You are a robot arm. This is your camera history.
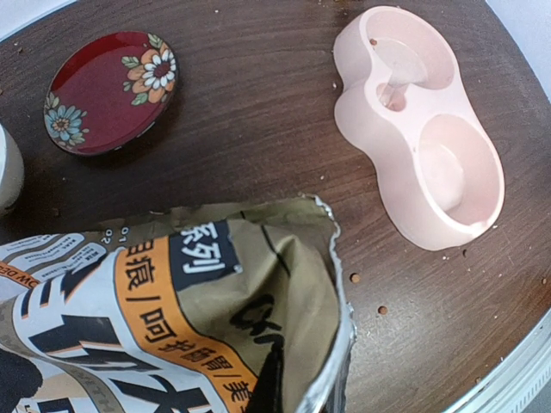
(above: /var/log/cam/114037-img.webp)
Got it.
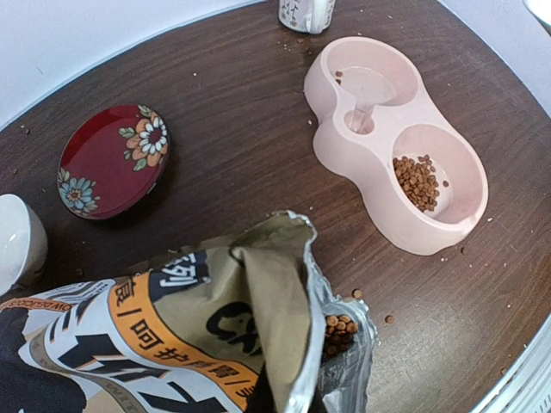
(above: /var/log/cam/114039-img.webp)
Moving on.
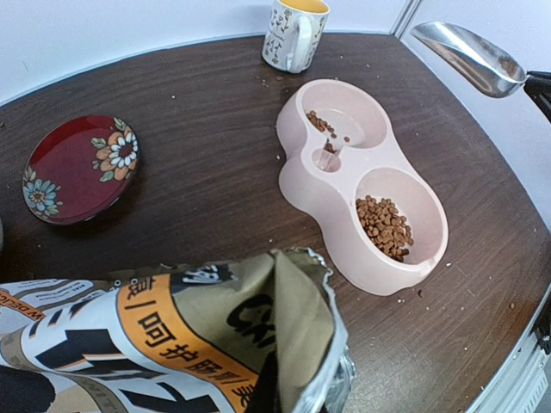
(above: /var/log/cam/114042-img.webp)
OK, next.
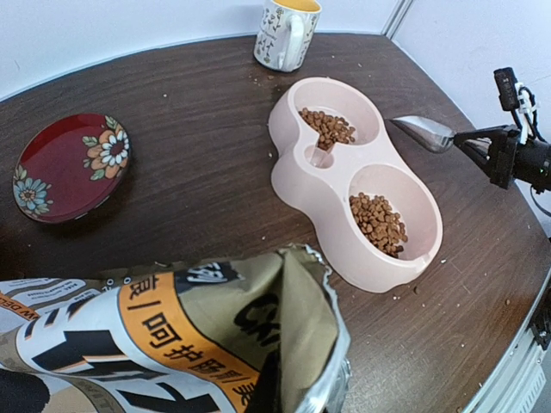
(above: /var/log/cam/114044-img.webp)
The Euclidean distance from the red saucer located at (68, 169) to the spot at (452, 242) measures 52.0 cm.
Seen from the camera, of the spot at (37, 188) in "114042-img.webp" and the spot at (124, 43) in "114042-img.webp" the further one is the spot at (124, 43) in "114042-img.webp".
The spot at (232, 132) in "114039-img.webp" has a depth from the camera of 33.6 cm.
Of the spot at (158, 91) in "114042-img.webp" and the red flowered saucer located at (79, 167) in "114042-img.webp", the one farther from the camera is the spot at (158, 91) in "114042-img.webp".
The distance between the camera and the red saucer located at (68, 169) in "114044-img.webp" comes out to 27.5 cm.
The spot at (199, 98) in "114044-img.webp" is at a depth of 37.9 cm.
